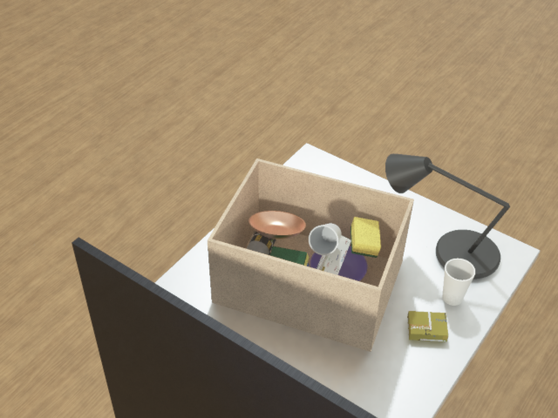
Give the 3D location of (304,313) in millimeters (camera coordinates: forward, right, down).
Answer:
(1790, 59, 241)

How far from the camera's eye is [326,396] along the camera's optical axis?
1.356 metres

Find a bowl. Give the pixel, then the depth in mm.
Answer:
(276,224), 1927 mm

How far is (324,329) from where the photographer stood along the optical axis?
5.912 feet

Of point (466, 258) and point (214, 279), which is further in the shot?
point (466, 258)

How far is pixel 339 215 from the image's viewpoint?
195.8 cm

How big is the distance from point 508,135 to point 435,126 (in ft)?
1.152

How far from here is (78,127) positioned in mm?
3768

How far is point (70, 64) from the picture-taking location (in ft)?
13.615

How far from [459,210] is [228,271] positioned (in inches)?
73.04

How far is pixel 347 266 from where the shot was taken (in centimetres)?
197.4

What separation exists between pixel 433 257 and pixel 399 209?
0.703ft

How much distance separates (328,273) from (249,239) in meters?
0.414

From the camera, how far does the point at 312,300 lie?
174.7 centimetres

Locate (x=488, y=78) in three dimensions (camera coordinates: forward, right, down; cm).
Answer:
(411.0, 110.3, -68.6)

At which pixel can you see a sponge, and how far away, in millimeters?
(365, 237), 1836 millimeters

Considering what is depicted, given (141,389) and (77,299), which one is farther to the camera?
(77,299)

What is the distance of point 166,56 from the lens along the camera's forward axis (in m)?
4.216
